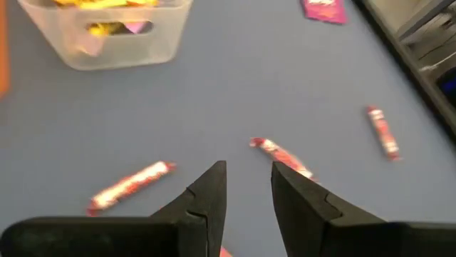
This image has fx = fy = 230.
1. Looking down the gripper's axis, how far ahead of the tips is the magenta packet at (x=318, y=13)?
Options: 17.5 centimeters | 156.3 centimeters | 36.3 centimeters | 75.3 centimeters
36.3 centimeters
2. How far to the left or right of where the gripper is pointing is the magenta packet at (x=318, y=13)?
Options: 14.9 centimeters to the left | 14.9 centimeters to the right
14.9 centimeters to the right
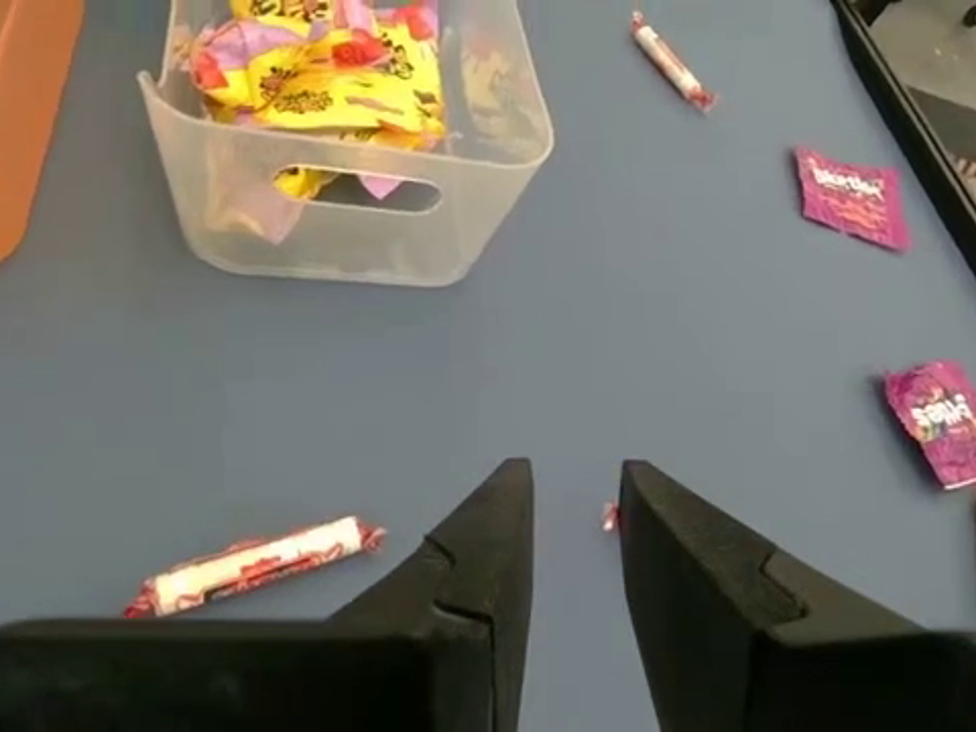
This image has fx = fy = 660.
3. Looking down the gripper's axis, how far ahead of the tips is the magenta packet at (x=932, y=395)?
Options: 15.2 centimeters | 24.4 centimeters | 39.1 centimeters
24.4 centimeters
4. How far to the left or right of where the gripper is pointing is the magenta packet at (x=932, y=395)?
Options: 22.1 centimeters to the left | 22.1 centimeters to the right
22.1 centimeters to the right
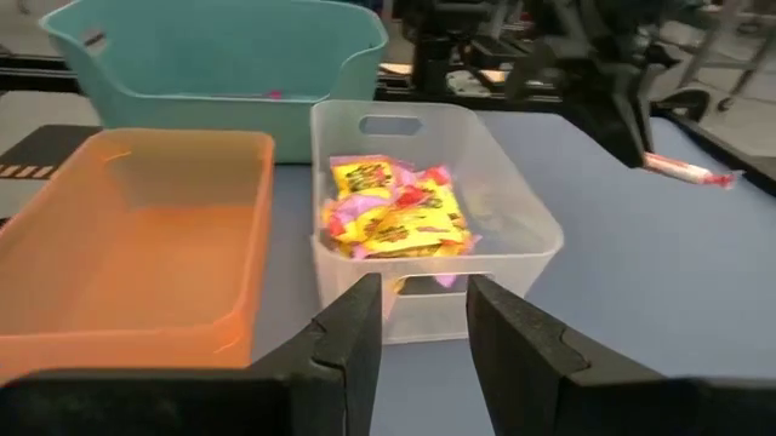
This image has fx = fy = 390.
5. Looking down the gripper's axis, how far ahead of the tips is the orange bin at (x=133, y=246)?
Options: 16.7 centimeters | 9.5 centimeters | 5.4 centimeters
16.7 centimeters
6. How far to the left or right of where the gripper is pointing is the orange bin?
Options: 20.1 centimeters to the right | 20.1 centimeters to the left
20.1 centimeters to the left
